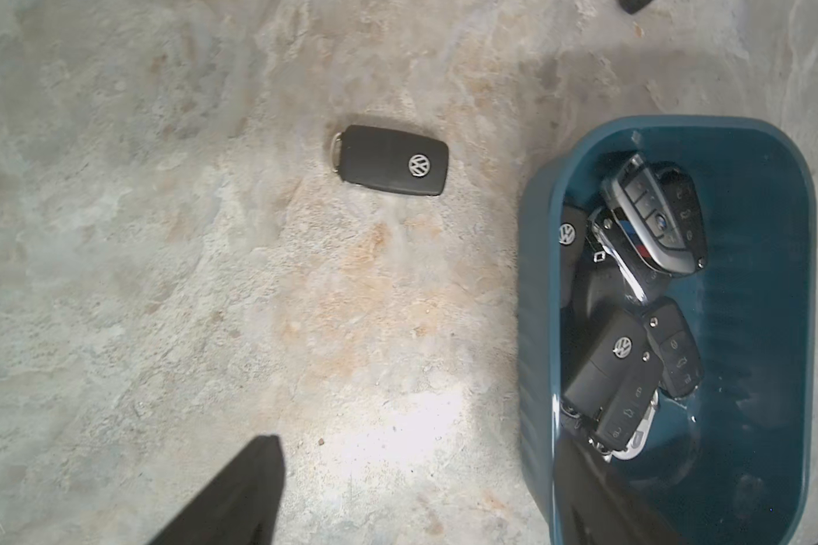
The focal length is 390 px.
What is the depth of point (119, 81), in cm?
20.6
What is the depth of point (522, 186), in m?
0.254
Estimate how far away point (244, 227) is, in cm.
22.2
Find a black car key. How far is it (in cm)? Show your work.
Pixel: (386, 160)
Endpoints: (333, 150), (447, 170)
Size in the image = sqrt((447 - 333)**2 + (170 - 150)**2) = 116 px
Actual size ~ 6.5 cm
Distance from the camera = focal length * actual size / size in the image = 390 * 6.5 / 116 = 21.9 cm
